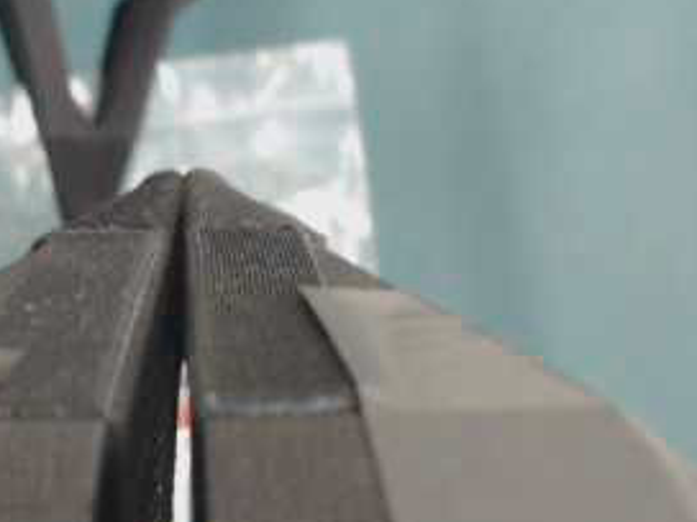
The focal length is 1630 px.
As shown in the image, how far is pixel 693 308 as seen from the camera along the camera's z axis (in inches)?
19.18

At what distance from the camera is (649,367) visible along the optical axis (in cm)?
47.3

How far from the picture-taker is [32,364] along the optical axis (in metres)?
0.096

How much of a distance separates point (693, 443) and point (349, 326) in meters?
0.368

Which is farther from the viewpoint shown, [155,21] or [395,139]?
[395,139]

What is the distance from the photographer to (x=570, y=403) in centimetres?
8.7

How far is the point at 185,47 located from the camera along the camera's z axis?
548 mm

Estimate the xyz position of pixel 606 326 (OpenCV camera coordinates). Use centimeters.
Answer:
(7.4, 1.9, 48.1)

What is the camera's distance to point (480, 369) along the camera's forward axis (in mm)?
94

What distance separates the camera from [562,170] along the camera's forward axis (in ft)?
1.705

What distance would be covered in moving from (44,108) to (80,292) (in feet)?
0.815

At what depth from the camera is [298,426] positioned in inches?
3.40

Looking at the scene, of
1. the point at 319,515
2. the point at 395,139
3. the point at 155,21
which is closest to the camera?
the point at 319,515

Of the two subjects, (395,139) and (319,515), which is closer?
(319,515)

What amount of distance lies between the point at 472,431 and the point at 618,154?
0.451 metres

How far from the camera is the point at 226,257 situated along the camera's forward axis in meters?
0.121

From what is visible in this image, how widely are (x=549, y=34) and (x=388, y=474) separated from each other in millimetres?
493

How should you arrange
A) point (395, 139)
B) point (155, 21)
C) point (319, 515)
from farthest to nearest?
1. point (395, 139)
2. point (155, 21)
3. point (319, 515)

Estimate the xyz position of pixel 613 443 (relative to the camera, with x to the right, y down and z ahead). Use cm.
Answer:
(1.3, 0.9, 8.2)

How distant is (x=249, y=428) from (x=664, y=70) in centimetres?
48.4

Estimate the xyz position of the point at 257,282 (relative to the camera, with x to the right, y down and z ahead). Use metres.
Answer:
(-0.006, 0.002, 0.114)

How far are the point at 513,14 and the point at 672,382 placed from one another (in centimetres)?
15.7
